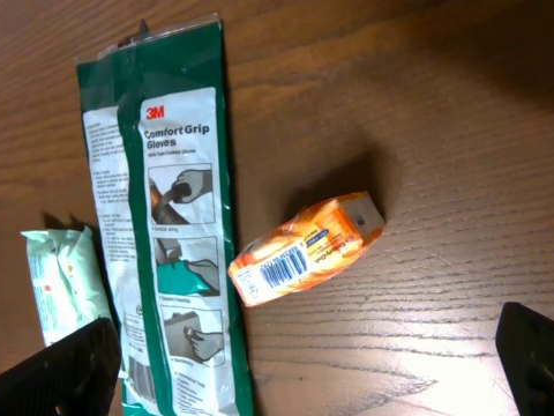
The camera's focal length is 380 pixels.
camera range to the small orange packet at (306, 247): 173 mm
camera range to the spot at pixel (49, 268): 315 mm
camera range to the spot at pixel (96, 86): 288 mm
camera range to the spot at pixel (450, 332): 198 mm
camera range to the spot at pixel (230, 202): 242 mm
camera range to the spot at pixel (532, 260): 175 mm
